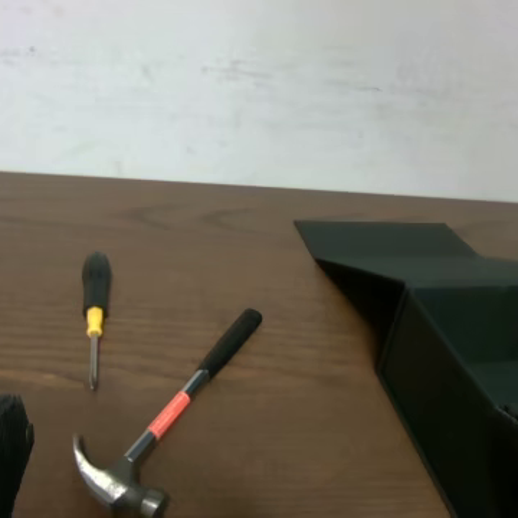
Operator: left or right of the gripper, the screwdriver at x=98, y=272? Tell me briefly.
Robot: Hmm, left.
Operator: From the fingertips, how far forward (along the gripper axis) is the screwdriver? Tell me briefly.
Robot: Approx. 28.1 cm.
